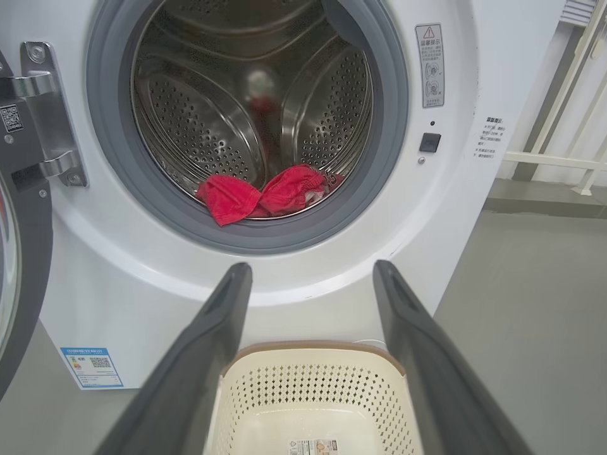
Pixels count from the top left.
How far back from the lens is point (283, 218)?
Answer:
Point (283, 218) sits about 44.2 cm away.
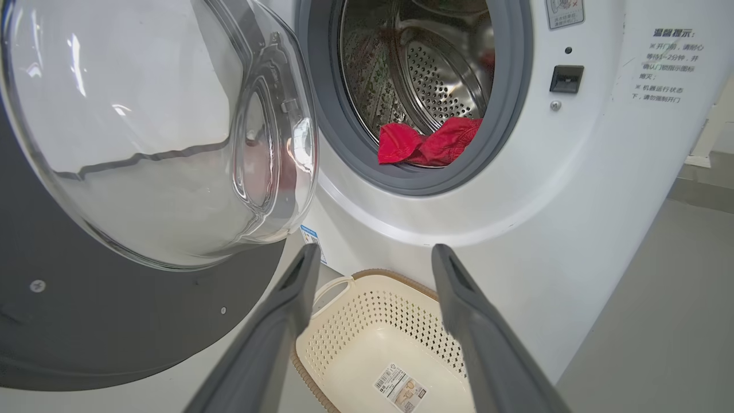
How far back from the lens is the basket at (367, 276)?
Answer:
The basket at (367, 276) sits about 53.3 cm away.
